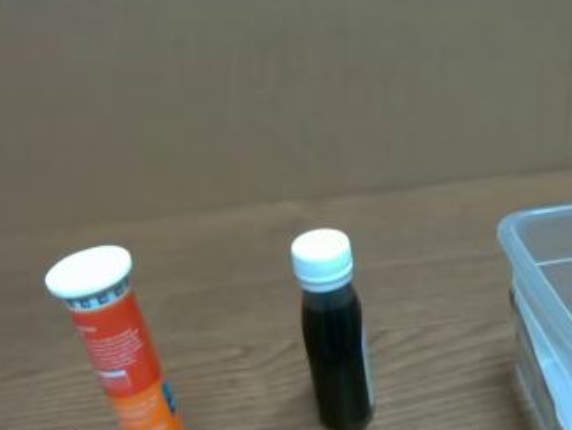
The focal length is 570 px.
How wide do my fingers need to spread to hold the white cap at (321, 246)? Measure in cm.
Approx. 2.9 centimetres.
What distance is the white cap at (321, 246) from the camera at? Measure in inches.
Approx. 11.0 inches.
